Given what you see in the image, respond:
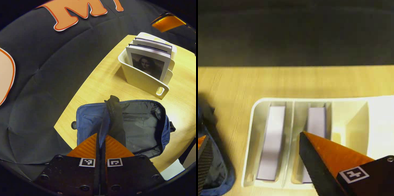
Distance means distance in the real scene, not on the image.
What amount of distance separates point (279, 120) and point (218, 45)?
1.259ft

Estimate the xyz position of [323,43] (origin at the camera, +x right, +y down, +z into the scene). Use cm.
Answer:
(9.1, -18.0, 48.6)

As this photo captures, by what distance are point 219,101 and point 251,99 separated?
0.12 metres

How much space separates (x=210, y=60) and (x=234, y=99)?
0.674ft

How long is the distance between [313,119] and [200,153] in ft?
0.67

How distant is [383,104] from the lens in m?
0.36

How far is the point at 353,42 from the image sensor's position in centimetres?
48.0

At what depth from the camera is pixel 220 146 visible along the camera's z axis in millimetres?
482

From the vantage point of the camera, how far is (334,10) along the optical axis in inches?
13.76

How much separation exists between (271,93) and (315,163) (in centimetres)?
48.6

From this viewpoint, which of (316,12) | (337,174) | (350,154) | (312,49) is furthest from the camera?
(312,49)

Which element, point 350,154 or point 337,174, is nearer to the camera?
point 337,174

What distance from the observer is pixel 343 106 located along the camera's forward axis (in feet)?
1.27

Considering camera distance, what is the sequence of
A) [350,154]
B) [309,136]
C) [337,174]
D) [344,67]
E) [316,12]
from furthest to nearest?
[344,67] > [316,12] > [309,136] > [350,154] > [337,174]

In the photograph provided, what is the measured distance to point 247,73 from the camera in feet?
2.06

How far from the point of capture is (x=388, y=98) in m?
0.36

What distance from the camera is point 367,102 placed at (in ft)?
1.20

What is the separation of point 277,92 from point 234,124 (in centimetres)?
19.0

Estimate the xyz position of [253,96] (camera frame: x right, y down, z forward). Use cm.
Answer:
(-14.7, -0.6, 58.1)

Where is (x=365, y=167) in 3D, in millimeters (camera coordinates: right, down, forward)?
(47, 51, 93)

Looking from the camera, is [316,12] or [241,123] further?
[241,123]

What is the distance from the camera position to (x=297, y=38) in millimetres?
465

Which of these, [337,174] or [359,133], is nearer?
[337,174]
